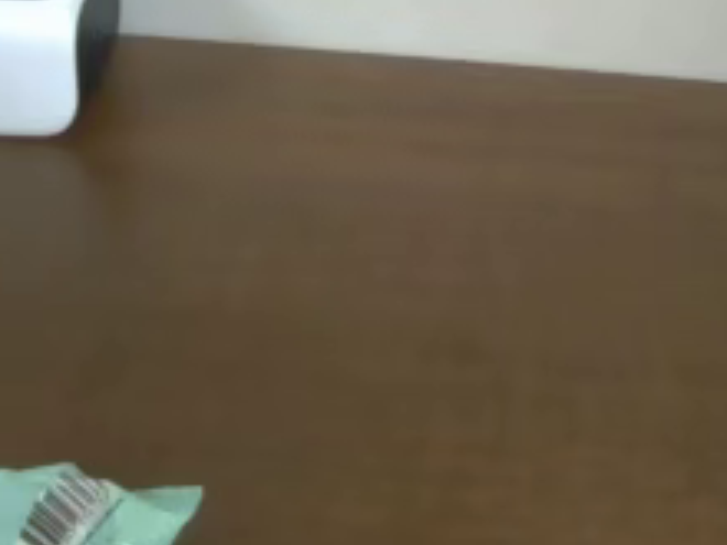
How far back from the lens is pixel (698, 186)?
0.510 m.
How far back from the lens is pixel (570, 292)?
0.436 m.
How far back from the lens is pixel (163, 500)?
0.297 m.
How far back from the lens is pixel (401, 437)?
0.364 m.
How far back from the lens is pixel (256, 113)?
0.564 m.
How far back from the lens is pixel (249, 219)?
0.479 m.
